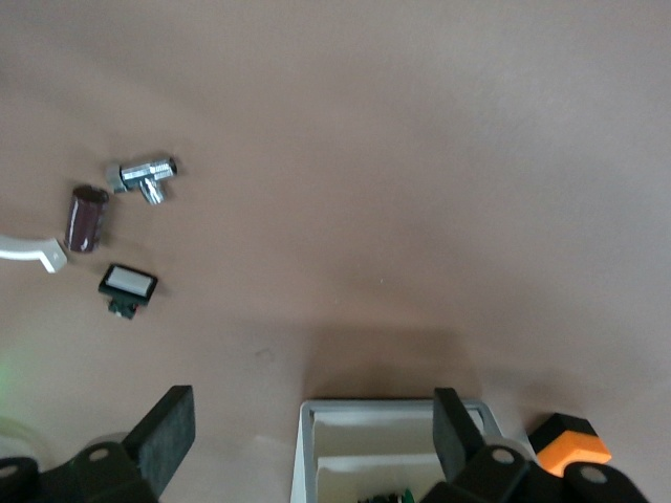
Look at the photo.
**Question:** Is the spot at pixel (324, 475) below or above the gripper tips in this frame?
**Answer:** below

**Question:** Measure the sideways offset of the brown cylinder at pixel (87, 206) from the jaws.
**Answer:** left by 217mm

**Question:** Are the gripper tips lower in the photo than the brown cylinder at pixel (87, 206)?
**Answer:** yes

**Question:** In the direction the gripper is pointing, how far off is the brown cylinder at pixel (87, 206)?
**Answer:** 208mm

